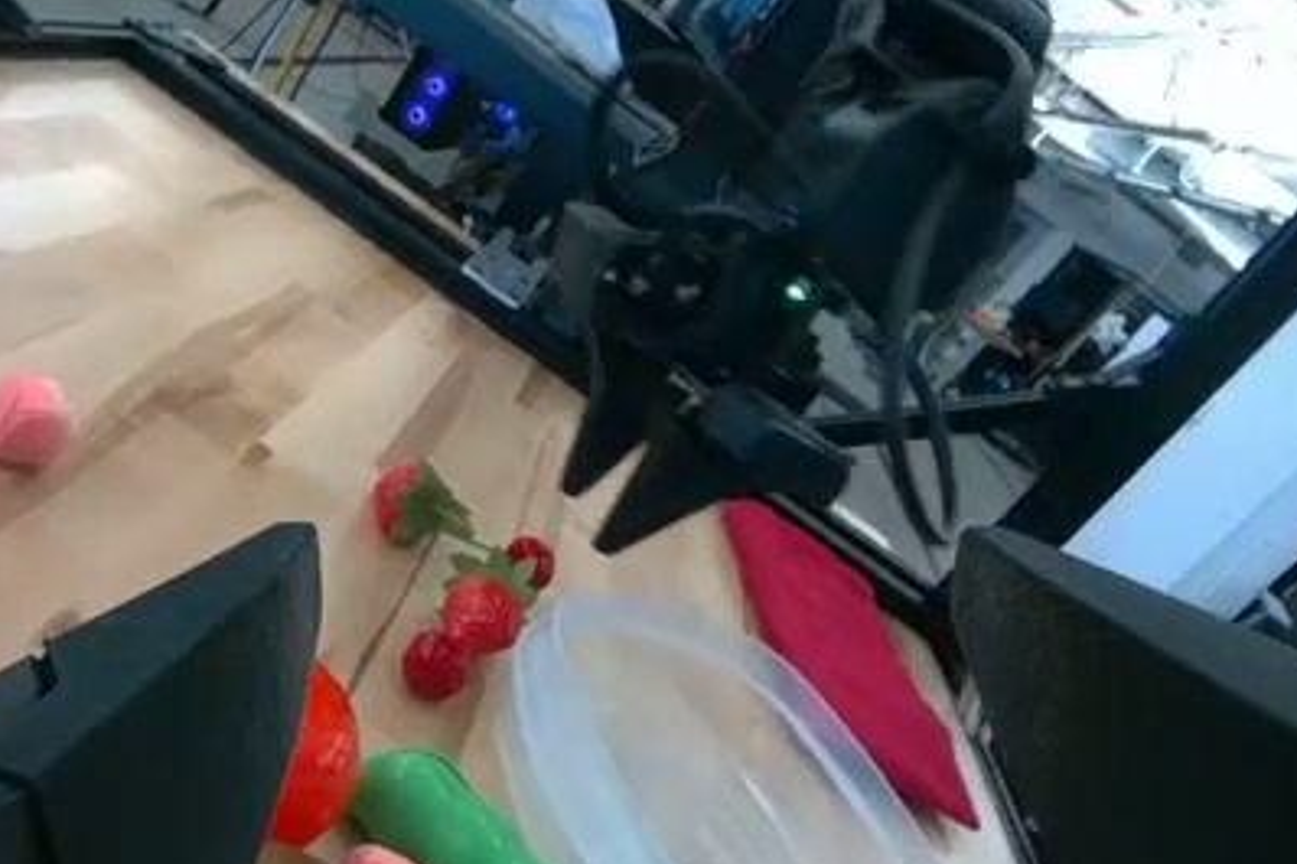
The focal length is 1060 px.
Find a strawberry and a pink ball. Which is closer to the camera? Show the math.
Strawberry: at (431, 663), depth ≈ 41.0 cm
Pink ball: at (21, 428), depth ≈ 37.1 cm
Comparison: 37.1 < 41.0
Closer: pink ball
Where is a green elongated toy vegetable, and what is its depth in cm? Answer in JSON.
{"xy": [418, 810], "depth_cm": 32.8}
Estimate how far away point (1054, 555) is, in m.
0.10
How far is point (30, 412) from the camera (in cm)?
37.2
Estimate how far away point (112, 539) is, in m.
0.38
